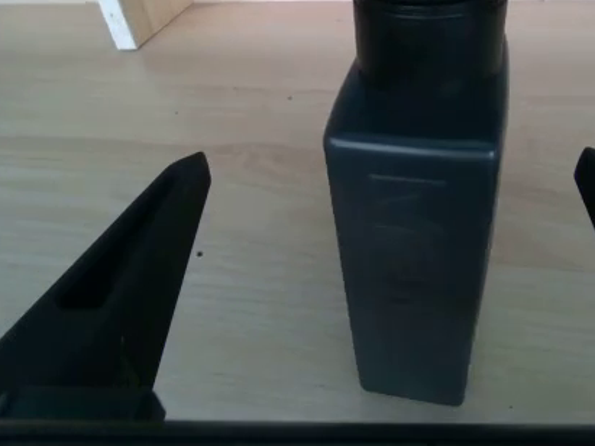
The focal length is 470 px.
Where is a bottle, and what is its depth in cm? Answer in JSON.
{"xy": [429, 238], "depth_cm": 10.1}
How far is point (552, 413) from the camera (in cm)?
14.7
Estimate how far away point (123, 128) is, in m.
0.293
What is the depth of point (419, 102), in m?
0.095
